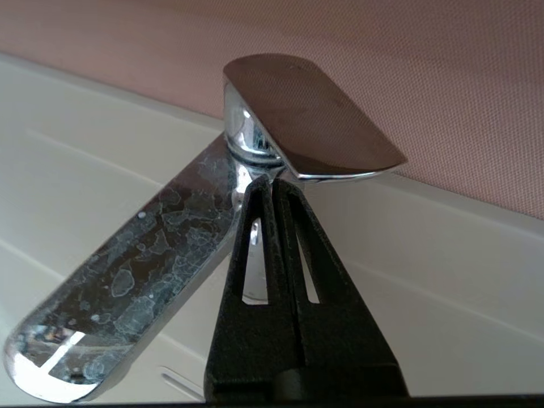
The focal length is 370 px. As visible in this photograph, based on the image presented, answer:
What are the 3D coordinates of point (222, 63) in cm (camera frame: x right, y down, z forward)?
(-3.1, -8.7, 22.4)

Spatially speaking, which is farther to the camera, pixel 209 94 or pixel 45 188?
pixel 45 188

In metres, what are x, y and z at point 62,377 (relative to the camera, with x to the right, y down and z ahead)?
(-0.061, 0.051, 0.102)

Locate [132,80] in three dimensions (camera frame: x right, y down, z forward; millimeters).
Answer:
(-104, -92, 266)

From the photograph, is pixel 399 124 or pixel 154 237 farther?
pixel 399 124

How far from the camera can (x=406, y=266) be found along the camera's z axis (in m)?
0.242

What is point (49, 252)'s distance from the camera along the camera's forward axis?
26.4 centimetres

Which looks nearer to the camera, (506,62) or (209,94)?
(506,62)

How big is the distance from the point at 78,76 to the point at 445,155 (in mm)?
278

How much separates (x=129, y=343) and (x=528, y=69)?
191mm

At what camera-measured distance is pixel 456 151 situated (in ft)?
0.642

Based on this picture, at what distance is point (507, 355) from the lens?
0.223 metres

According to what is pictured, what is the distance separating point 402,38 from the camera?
6.87 inches

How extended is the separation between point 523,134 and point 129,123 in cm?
25.3

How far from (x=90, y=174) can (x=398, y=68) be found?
0.894 ft

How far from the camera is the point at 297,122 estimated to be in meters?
0.123

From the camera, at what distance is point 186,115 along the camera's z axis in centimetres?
25.3

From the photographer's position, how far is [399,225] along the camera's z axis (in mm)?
226

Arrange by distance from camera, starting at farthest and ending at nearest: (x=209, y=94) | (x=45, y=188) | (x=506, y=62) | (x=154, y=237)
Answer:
(x=45, y=188) → (x=209, y=94) → (x=506, y=62) → (x=154, y=237)

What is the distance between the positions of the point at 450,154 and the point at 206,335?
0.174 m

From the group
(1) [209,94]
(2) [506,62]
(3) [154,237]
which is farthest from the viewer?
(1) [209,94]

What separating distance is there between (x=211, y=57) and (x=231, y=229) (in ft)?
0.452

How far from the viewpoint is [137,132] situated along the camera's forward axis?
0.919 ft
